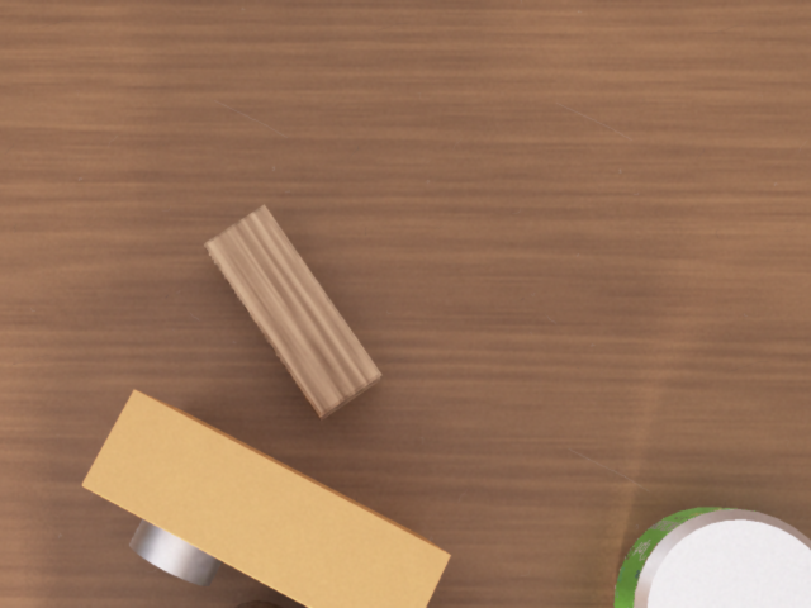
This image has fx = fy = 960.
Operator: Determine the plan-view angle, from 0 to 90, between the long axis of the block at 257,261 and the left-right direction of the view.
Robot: about 55 degrees
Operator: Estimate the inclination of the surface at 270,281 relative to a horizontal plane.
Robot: about 0 degrees
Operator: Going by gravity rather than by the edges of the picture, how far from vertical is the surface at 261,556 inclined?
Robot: about 90 degrees
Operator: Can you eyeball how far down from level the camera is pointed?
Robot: about 79 degrees
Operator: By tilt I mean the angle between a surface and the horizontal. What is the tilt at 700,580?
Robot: about 0 degrees
